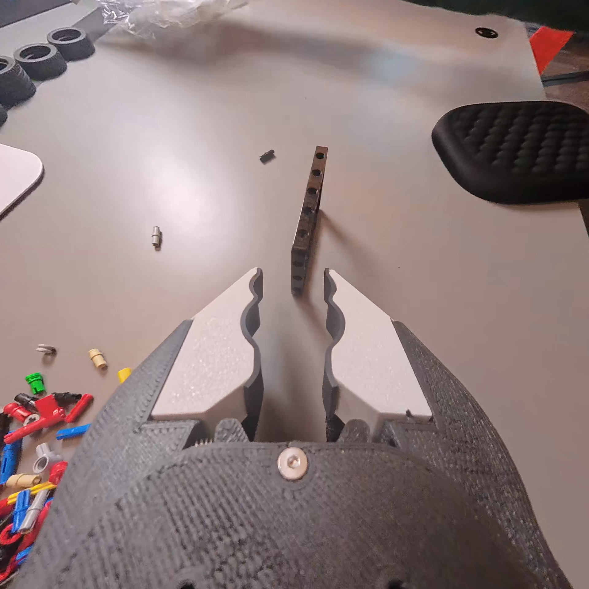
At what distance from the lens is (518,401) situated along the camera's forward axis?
156 millimetres

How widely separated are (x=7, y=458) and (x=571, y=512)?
29.9cm

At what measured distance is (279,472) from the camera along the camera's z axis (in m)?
0.05

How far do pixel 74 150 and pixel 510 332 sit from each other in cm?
39.6

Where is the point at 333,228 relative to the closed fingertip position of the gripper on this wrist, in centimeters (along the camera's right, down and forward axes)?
(3.3, -4.1, 5.4)

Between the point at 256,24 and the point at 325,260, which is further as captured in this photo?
the point at 256,24

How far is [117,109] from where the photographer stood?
0.844 feet

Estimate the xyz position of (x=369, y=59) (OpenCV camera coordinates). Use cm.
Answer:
(9.9, -30.9, 32.6)

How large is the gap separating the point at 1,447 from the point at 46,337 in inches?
2.36

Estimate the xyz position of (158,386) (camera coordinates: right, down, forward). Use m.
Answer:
(-0.038, 0.026, 0.069)

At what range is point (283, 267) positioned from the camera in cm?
18.9

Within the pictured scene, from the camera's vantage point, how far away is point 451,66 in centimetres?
33.0

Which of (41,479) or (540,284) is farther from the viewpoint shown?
(540,284)

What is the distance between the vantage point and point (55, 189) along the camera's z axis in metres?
0.21

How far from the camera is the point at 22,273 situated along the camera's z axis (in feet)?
0.57

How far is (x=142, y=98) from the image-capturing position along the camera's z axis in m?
0.27

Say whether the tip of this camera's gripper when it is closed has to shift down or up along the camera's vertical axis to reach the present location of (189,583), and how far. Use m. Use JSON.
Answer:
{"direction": "down", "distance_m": 0.057}

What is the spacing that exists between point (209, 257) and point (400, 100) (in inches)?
11.56

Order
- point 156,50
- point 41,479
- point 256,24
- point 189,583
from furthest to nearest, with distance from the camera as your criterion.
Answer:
1. point 256,24
2. point 156,50
3. point 41,479
4. point 189,583

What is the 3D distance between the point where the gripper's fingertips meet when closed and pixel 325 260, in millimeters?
49

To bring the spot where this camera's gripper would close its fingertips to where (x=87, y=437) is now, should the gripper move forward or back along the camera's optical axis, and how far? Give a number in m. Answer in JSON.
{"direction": "back", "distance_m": 0.095}

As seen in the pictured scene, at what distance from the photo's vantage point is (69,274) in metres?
0.18

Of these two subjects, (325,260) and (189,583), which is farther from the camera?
(325,260)

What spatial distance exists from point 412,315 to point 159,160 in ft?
0.85

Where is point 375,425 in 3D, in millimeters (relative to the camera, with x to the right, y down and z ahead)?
(21, 34, 64)

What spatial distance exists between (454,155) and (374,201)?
3.75 inches

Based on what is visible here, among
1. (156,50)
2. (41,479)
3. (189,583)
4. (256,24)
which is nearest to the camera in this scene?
(189,583)
